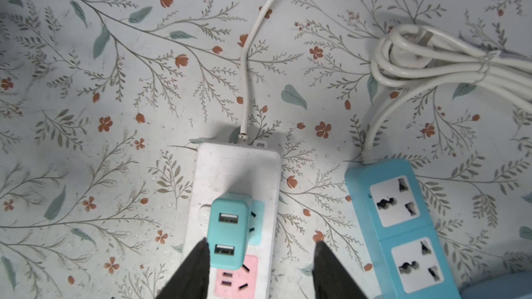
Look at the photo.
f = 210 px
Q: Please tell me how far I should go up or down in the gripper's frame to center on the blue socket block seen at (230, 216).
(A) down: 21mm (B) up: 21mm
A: A
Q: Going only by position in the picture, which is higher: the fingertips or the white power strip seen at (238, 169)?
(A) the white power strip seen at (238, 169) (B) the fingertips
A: A
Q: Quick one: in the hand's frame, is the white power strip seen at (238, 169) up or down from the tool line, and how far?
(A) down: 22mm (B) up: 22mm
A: A
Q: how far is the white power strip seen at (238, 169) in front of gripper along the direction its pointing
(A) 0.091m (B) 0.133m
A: A
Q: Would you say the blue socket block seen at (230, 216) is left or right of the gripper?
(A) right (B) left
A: B
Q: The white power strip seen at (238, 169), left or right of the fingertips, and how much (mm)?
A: left: 19mm
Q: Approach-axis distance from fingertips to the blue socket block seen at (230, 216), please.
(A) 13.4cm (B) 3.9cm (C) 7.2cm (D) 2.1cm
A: B
